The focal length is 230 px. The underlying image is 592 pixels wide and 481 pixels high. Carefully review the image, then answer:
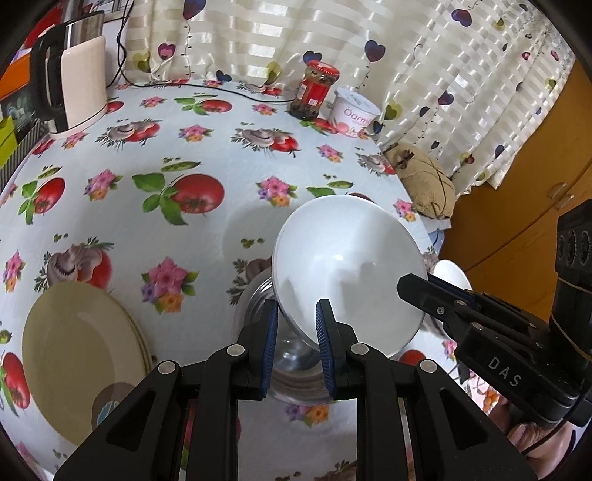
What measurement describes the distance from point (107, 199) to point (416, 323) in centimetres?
34.0

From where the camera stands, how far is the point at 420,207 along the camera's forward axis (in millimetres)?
594

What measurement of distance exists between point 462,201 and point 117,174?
1169mm

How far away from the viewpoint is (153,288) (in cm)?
18.5

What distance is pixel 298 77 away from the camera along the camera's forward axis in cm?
44.7

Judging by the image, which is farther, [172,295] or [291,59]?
[291,59]

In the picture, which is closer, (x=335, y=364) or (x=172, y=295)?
(x=335, y=364)

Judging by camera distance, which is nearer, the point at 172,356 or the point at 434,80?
the point at 172,356

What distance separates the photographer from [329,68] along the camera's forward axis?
1.114 feet

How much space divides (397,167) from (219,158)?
0.56 metres

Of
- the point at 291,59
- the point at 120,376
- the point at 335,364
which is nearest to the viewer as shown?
the point at 335,364

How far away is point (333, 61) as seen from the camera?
420 millimetres

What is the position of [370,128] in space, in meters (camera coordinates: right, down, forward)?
(0.216, -0.338, 0.553)

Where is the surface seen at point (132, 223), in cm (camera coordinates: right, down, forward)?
(-18.0, -2.7, 20.6)

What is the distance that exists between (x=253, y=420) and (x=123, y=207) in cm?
26.4

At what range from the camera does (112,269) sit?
175 mm

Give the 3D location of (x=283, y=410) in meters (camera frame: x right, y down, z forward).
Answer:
(-0.010, 0.148, 0.170)

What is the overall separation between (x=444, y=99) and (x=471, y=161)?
287 millimetres

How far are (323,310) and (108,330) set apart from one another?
0.17 meters

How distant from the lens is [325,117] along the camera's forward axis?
1.606ft

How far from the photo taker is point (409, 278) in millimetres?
138

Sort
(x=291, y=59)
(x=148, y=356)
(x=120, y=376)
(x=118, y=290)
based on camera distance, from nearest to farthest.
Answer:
(x=120, y=376)
(x=148, y=356)
(x=118, y=290)
(x=291, y=59)

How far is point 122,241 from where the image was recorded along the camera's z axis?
19.3 cm
